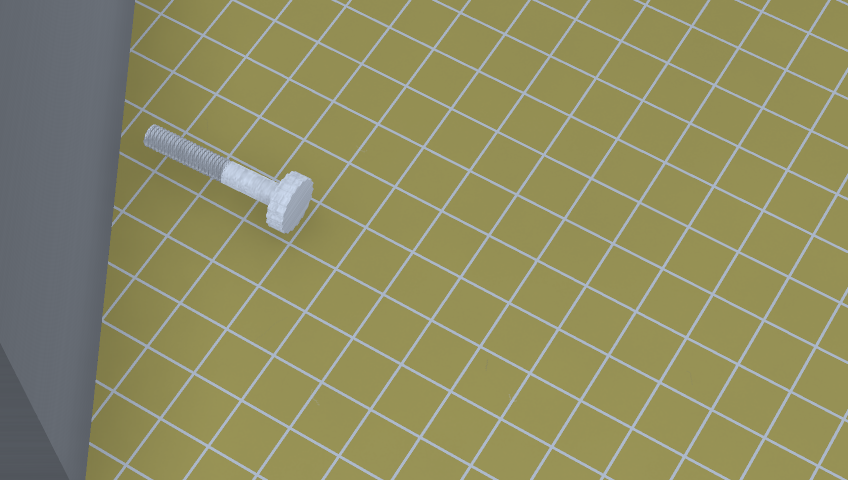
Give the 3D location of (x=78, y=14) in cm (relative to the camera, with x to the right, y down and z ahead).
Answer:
(-10.1, -6.6, 52.9)

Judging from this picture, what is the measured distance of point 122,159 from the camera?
1.935ft

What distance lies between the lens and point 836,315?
557mm

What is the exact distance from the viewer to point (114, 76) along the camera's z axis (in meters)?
0.584

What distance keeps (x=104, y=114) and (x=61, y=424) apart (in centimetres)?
11.1

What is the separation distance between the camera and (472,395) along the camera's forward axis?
0.546 meters

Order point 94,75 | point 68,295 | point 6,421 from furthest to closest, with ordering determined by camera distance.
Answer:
point 94,75 → point 68,295 → point 6,421

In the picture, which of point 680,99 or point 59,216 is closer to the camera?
point 59,216

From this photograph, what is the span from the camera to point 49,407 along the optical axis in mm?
489

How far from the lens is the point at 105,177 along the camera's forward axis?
1.863ft

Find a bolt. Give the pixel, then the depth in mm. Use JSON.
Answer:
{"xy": [239, 178], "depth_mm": 570}

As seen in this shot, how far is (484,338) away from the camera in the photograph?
55.5cm

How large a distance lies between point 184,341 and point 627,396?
137mm

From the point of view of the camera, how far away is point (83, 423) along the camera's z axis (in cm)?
53.3

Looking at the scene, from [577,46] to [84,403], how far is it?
20.4 centimetres

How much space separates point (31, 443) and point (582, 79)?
0.731 ft

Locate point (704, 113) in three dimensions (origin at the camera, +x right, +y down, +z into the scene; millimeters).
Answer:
(92, -42, 594)

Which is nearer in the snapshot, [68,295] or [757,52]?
[68,295]
